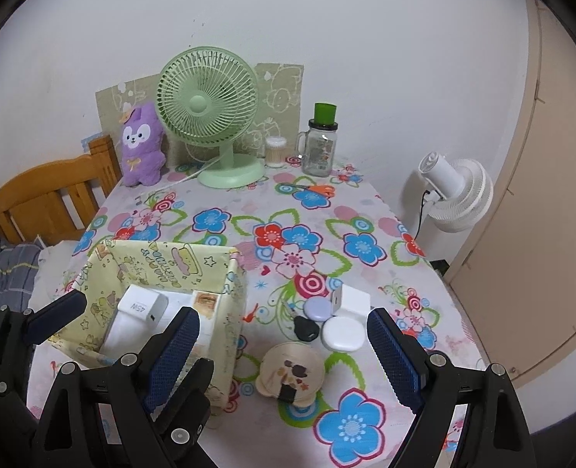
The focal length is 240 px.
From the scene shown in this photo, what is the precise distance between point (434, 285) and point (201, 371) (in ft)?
1.277

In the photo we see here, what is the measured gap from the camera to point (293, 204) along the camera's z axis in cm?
49.6

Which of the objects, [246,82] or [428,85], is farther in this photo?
[428,85]

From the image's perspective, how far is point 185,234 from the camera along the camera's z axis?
40.4 cm

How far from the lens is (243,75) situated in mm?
350

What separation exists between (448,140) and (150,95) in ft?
3.350

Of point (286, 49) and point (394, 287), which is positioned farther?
point (286, 49)

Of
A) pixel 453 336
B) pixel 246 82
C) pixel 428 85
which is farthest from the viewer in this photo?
pixel 428 85

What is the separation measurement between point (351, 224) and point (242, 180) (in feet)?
0.878

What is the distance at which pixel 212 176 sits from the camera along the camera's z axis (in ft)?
1.768

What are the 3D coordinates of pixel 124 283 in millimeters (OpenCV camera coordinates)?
(-238, 70, 281)

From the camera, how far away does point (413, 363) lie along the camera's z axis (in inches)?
2.59

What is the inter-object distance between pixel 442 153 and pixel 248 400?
0.990 meters

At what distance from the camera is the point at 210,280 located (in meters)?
0.274

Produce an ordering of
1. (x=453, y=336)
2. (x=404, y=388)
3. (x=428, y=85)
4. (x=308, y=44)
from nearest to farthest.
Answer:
(x=404, y=388) < (x=453, y=336) < (x=308, y=44) < (x=428, y=85)

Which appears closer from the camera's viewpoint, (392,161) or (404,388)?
(404,388)

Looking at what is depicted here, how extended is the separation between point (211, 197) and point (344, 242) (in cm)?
29.9

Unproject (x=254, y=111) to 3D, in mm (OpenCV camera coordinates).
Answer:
(-62, -234, 409)

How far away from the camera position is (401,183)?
83.1cm

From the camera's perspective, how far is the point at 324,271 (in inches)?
14.16

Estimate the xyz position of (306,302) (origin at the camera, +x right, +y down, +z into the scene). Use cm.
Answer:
(2.5, 9.1, 30.4)

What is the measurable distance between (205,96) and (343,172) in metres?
0.413

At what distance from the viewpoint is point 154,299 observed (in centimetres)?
25.9
